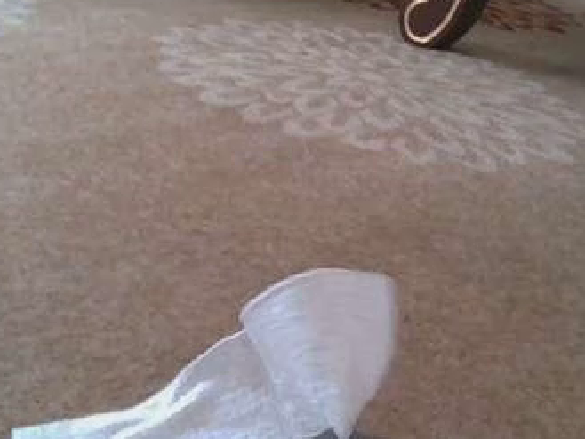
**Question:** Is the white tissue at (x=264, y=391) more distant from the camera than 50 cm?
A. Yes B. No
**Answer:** B

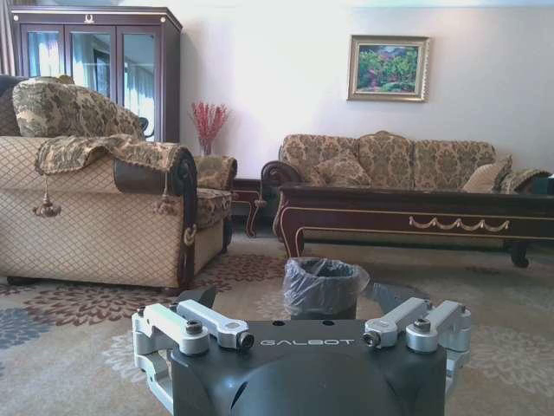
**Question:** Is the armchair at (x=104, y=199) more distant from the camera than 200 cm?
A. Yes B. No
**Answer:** B

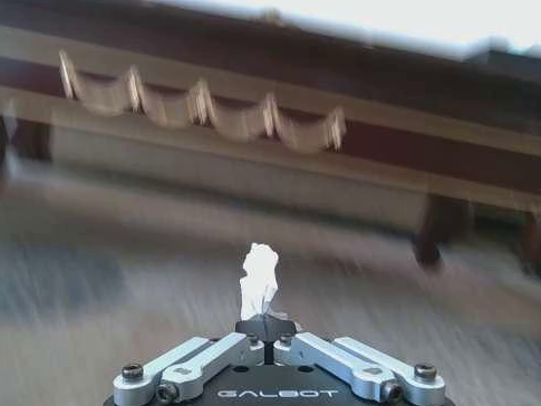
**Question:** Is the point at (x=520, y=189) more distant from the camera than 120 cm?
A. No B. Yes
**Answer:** A

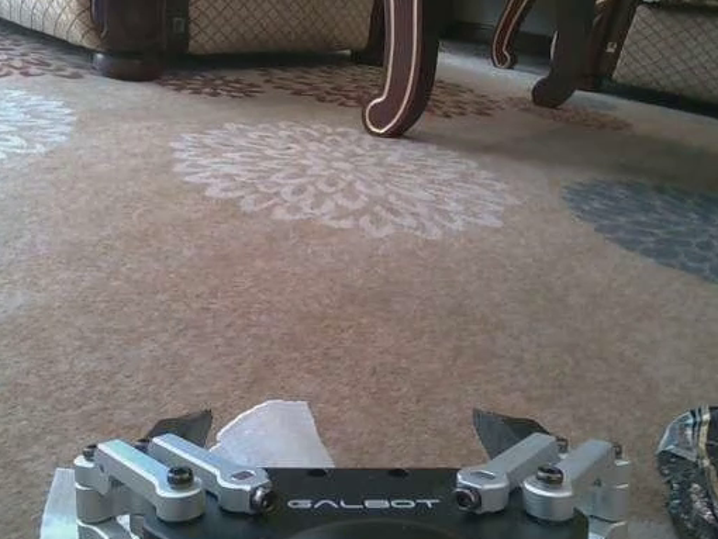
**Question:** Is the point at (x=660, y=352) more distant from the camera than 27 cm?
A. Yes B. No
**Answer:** A

